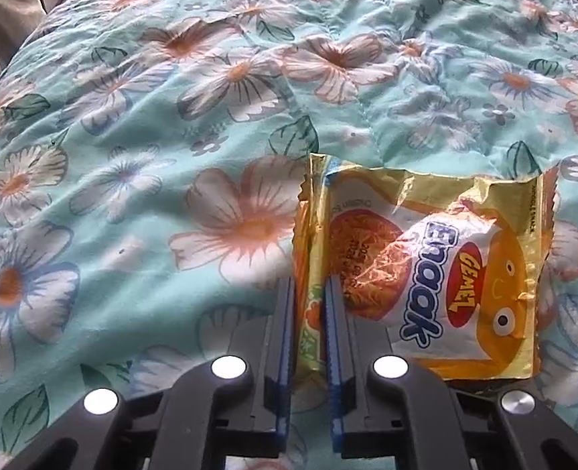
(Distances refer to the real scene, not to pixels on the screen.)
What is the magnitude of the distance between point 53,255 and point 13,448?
8.3 cm

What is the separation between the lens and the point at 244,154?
182 mm

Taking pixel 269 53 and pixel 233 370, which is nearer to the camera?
pixel 233 370

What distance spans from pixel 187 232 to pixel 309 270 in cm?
5.7

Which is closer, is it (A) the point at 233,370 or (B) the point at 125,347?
(A) the point at 233,370

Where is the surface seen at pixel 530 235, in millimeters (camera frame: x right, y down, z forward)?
(89, 2, 134)

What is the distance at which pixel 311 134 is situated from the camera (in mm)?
192

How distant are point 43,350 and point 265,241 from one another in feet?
0.32

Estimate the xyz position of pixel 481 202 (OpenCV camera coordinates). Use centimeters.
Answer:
(7.1, -1.1, 13.9)

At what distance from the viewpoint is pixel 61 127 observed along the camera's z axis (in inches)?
7.99

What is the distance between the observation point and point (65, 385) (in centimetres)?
12.4

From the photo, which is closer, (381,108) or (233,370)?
(233,370)

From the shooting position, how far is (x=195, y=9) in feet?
0.91

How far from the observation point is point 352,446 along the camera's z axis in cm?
7.0

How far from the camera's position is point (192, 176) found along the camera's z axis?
174 millimetres

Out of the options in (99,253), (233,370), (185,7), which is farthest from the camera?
(185,7)

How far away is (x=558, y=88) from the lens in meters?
0.21

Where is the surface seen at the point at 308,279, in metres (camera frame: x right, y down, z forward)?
(0.006, 0.014, 0.132)

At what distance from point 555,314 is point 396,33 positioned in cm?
21.2

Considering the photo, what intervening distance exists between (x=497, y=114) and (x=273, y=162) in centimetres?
12.3

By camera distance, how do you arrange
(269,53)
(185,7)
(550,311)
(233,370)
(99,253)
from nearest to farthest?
1. (233,370)
2. (550,311)
3. (99,253)
4. (269,53)
5. (185,7)

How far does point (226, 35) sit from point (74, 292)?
0.20 metres

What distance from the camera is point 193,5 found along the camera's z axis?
11.15 inches
